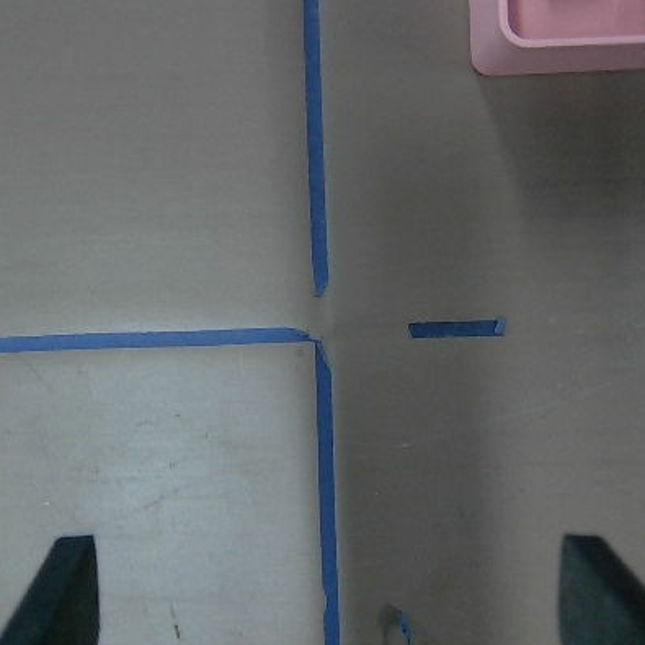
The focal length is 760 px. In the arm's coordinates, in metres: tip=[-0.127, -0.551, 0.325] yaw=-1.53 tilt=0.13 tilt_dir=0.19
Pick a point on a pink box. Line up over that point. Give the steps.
Pink box: pixel (609, 12)
Spot straight below the gripper: (309, 369)
Gap right in the image ≈ 0.194 m
Gap up in the image ≈ 0.222 m
Image right, in the arm's axes = (cos(yaw), sin(yaw)) = (cos(-1.53), sin(-1.53)) = (0.041, -0.999)
Image up, in the arm's axes = (-sin(yaw), cos(yaw)) = (0.999, 0.041)
Move = gap right × image right + gap up × image up = 0.194 × (0.041, -0.999) + 0.222 × (0.999, 0.041) = (0.230, -0.185) m
New position = tip + move = (-0.127, -0.551) + (0.230, -0.185) = (0.103, -0.736) m
Distance to move = √(0.230² + (-0.185)²) = 0.295 m
Already lined up (within 0.02 m)? 0.295 ≥ 0.02, so no
